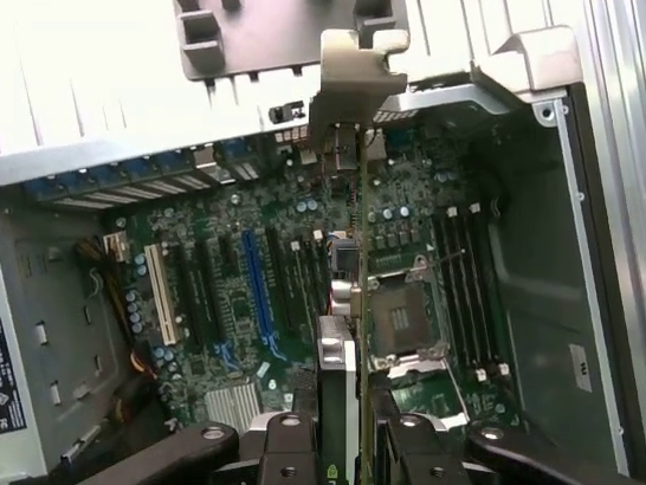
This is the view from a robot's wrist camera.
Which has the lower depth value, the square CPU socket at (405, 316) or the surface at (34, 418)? surface at (34, 418)
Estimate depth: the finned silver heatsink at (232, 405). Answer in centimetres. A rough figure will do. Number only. 40
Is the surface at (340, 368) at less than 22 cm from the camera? Yes
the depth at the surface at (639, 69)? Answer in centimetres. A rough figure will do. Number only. 44
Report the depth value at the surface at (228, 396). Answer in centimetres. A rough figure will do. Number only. 40
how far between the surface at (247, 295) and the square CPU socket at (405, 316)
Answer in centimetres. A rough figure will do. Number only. 14
